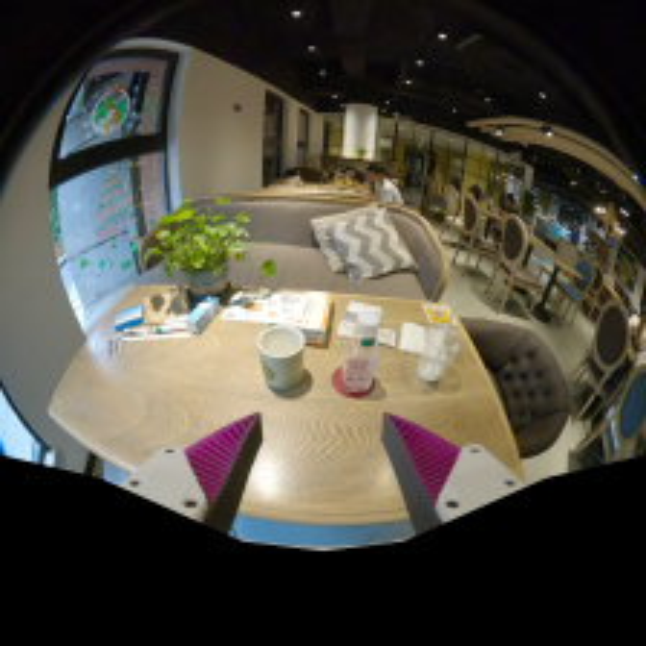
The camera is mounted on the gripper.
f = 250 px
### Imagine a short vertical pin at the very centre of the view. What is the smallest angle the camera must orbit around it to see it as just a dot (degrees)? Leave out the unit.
52

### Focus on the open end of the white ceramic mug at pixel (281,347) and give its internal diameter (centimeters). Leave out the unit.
8

